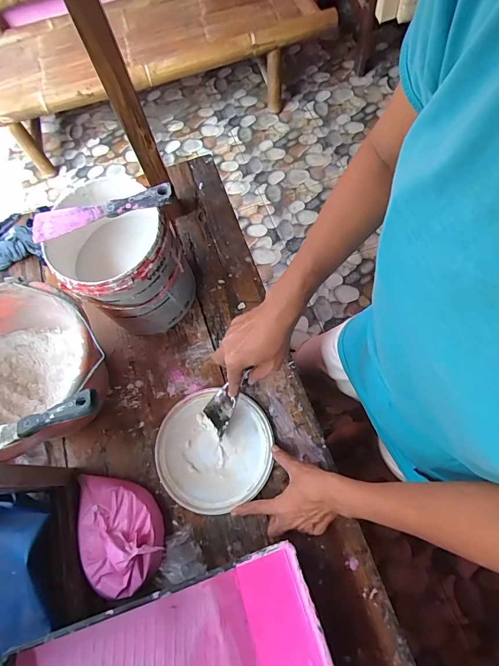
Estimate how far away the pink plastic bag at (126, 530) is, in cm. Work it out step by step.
Edges: (118, 478), (118, 600)
Real size: about 17.0 cm
Size in the image = 600 - 478 = 122 px
Focal length: about 370 px
Distance from the camera = focal length * real size / size in the image = 370 * 17.0 / 122 = 51.6 cm
